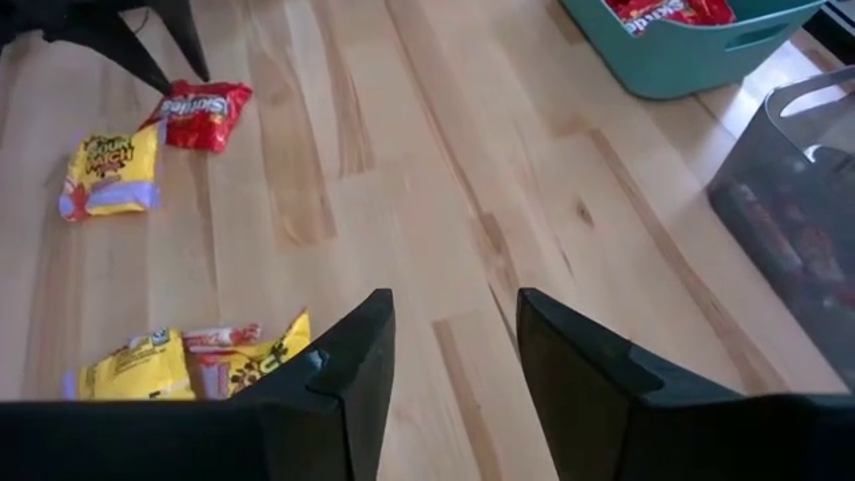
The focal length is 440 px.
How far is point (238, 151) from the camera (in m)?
0.35
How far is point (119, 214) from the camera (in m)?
0.32
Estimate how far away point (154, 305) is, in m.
0.29
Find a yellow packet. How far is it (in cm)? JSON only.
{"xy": [235, 368], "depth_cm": 24.5}
